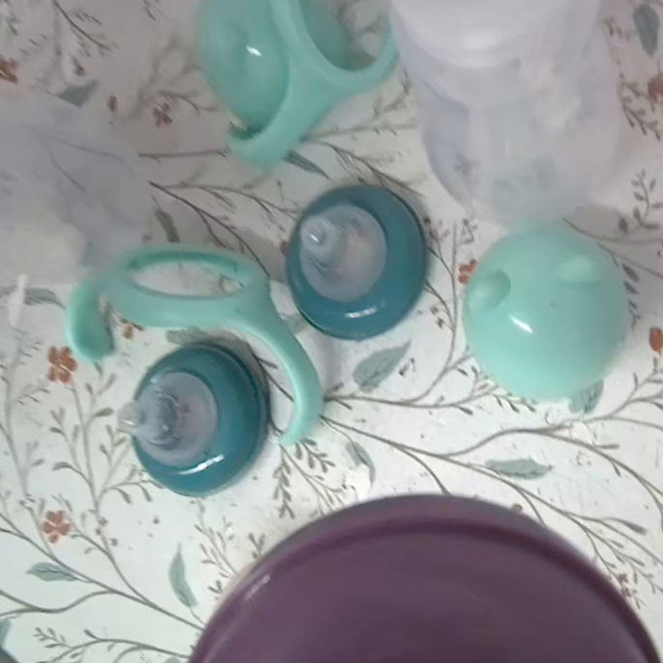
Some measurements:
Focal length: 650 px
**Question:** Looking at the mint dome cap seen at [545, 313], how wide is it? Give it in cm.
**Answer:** 6.2cm.

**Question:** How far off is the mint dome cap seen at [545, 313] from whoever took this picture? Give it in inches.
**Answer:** 9.2in.

